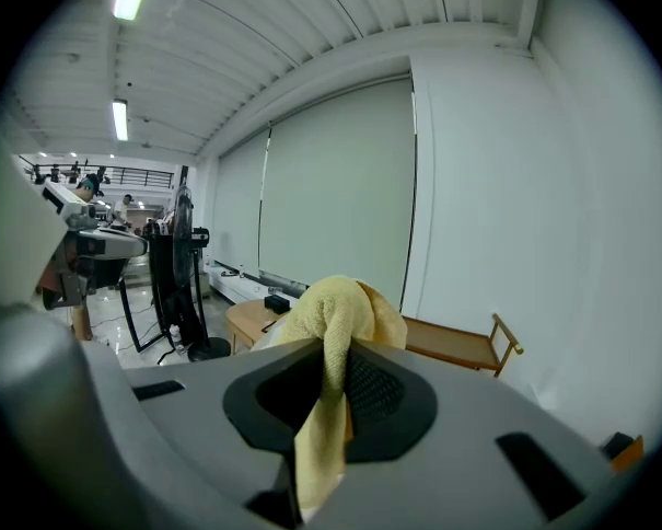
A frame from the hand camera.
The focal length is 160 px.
Along the viewing direction, how far away is the point at x=431, y=180?
Approximately 0.77 meters
The point at x=245, y=203 vs the point at x=294, y=148, which is nearer the lens?
The point at x=294, y=148
The point at x=328, y=249 is how far from the camera?
Approximately 1.43 meters
I want to know how far the point at x=328, y=249 is from the point at x=245, y=203.
Approximately 1.61 meters
Say whether the point at x=305, y=199 sits closer to the lens than the point at x=483, y=278 does.
No
Checking: how far is the point at x=467, y=258 from my camera right now?
Approximately 0.72 meters
For the log: distance between the point at x=294, y=148 and the point at x=467, y=258?
Approximately 1.87 meters
If I drew a straight line from the point at x=305, y=199 to the point at x=483, y=278, how long would it be?
Approximately 1.52 meters
